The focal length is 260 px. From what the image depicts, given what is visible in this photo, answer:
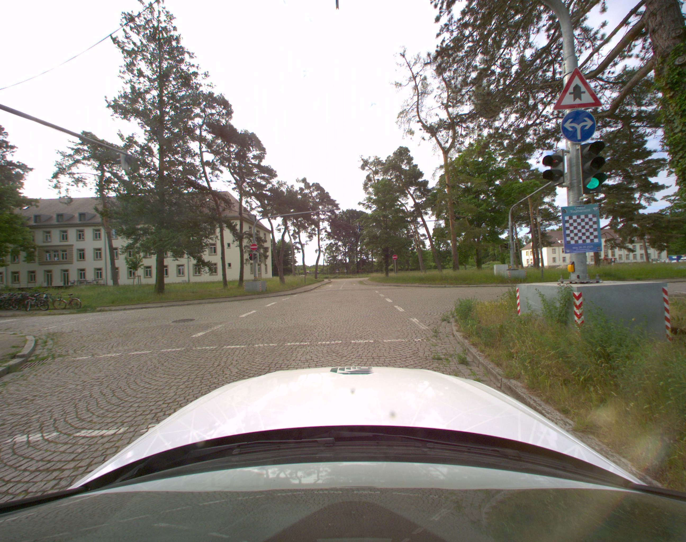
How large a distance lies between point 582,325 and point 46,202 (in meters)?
83.8

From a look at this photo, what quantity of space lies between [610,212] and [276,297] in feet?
108

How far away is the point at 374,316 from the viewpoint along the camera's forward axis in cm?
853

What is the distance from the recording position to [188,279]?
45234mm

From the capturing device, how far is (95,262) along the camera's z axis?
150 feet

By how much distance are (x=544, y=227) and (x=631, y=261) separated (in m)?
51.0

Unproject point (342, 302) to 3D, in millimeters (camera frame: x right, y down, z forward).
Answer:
(-283, 1647, 12903)

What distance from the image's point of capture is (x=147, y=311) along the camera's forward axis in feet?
42.3

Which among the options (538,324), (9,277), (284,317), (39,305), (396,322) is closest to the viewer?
(538,324)

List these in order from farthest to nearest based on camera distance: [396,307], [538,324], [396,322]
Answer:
[396,307]
[396,322]
[538,324]

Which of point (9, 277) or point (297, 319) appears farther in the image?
point (9, 277)

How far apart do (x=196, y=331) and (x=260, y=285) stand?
14154mm

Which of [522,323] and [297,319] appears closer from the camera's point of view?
[522,323]

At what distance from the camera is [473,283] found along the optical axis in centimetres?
2262

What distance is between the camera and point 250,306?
516 inches

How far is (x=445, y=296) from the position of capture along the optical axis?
1375cm

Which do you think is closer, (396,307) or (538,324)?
(538,324)

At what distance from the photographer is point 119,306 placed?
15.9 meters

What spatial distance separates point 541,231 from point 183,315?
2820 inches

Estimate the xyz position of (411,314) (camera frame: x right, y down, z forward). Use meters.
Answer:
(2.20, 1.51, 8.82)

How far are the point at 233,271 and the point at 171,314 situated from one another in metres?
35.8

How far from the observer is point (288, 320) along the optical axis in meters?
8.54

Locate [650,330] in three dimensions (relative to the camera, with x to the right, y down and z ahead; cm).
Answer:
(460, 92, 391)
